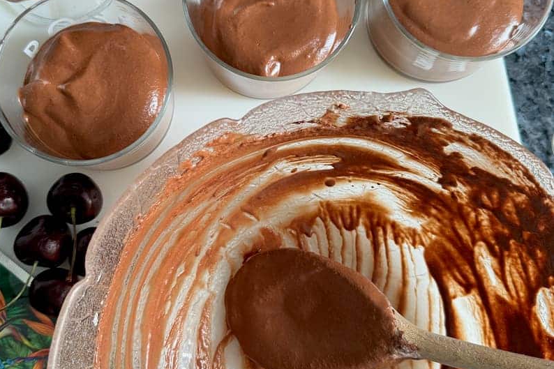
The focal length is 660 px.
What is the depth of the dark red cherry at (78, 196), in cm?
29.3
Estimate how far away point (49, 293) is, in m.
0.29
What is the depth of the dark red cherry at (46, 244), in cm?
29.3
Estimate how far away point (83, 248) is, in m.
0.30
